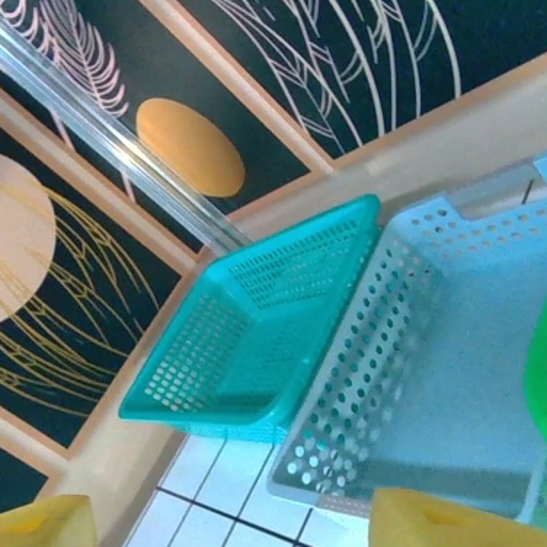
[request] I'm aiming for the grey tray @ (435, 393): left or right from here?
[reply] Right.
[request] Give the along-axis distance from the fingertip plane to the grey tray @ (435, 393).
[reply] 323 millimetres.
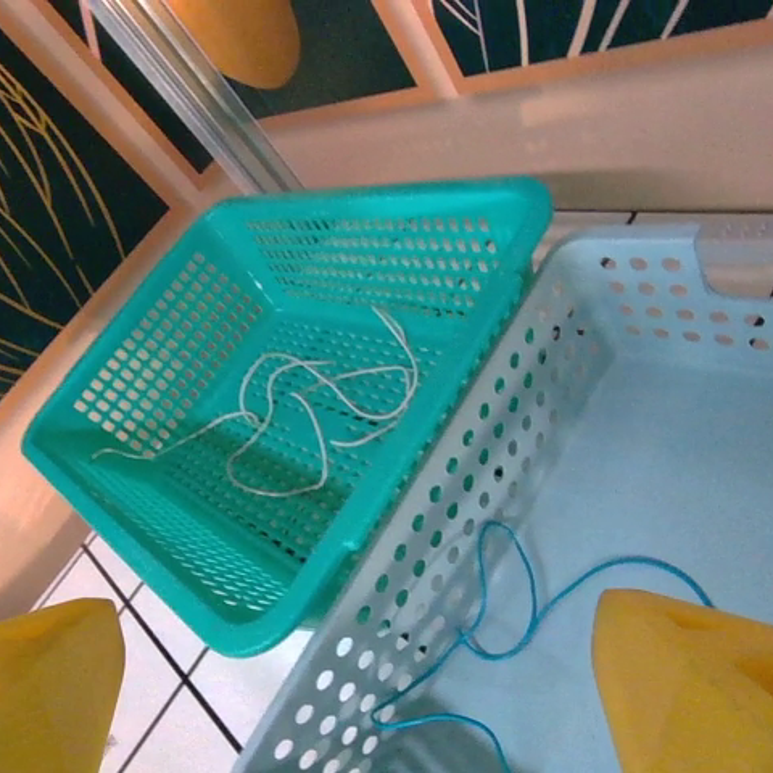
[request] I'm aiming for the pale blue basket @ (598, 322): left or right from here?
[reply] Right.
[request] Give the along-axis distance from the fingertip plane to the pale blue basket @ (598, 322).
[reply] 245 millimetres.
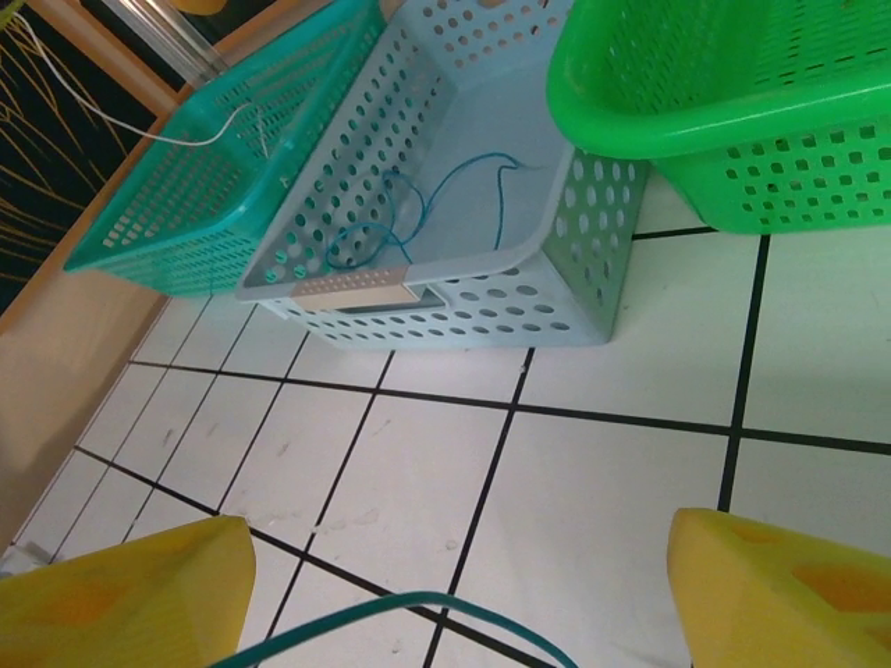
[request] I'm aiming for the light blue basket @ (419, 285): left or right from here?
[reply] Left.
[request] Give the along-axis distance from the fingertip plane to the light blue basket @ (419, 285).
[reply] 149 millimetres.
